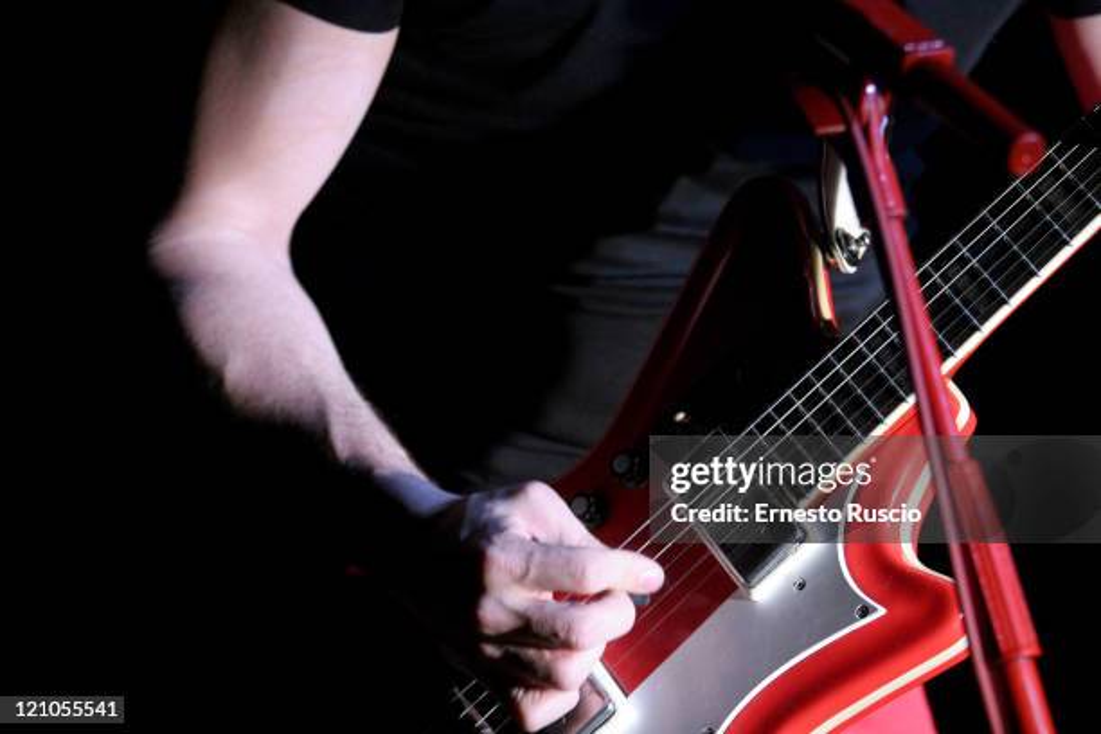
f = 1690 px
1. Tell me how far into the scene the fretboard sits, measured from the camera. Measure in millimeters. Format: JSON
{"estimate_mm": 952}
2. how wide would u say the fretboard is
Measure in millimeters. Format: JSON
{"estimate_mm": 52}
